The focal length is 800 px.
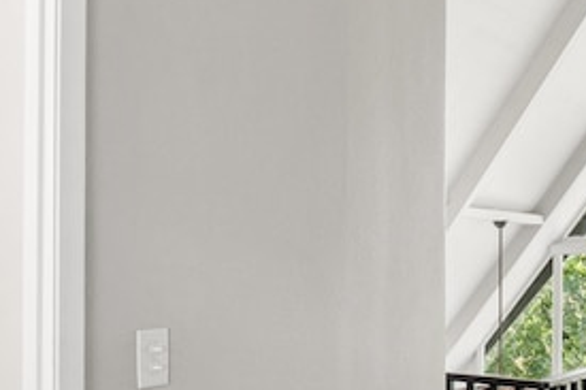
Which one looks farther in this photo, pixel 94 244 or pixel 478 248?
pixel 478 248

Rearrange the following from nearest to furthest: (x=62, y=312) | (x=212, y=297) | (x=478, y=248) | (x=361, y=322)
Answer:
(x=62, y=312) → (x=212, y=297) → (x=361, y=322) → (x=478, y=248)

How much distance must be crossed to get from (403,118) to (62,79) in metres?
1.25

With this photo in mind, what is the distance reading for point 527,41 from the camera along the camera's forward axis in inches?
189

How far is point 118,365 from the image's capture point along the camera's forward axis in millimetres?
1605

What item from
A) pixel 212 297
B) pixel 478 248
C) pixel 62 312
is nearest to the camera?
pixel 62 312

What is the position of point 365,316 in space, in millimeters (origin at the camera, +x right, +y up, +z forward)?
(213, -358, 2310)

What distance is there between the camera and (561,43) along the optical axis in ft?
16.0

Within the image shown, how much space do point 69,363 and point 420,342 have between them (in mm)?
1348

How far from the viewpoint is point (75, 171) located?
5.07ft

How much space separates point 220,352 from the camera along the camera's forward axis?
72.4 inches

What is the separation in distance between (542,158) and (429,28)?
12.0 ft

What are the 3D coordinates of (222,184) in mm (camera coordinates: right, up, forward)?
(-164, 22, 1875)

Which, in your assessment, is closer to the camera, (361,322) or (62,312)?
(62,312)

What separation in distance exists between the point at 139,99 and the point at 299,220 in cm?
59

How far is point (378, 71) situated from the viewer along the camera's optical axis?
2.41m

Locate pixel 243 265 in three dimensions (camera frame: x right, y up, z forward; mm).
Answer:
(-118, -172, 1918)

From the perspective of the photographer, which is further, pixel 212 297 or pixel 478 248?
pixel 478 248

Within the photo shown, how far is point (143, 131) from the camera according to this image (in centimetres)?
170

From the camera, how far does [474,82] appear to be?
15.3 ft

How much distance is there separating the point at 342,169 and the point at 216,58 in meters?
0.55

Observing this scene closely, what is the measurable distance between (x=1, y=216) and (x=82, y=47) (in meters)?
0.50

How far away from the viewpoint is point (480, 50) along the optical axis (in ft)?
14.8
